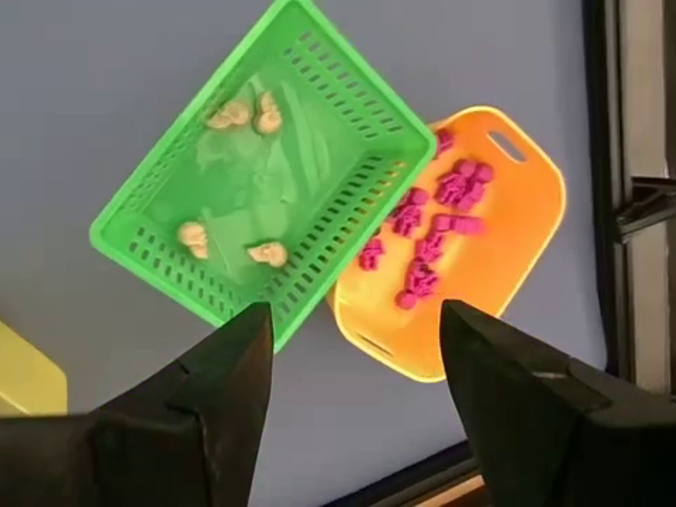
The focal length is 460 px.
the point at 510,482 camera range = 8.0 cm
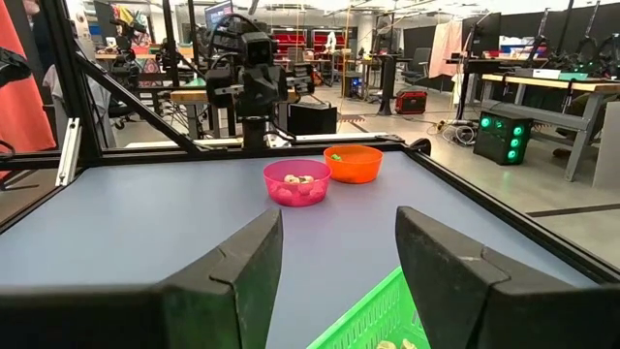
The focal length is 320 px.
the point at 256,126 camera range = 74.6 cm
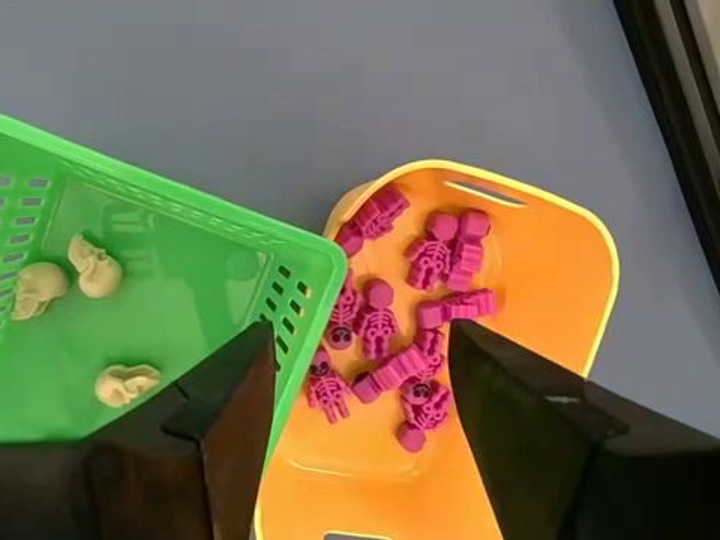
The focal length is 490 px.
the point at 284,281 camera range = 18.6 cm
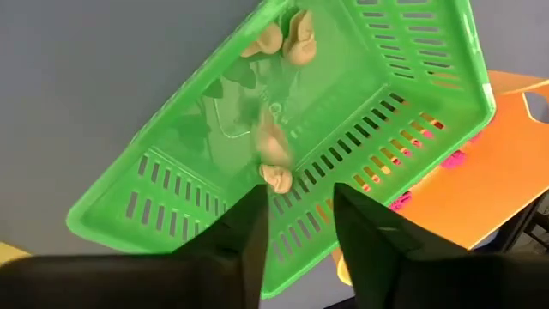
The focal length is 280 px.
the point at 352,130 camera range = 17.1 cm
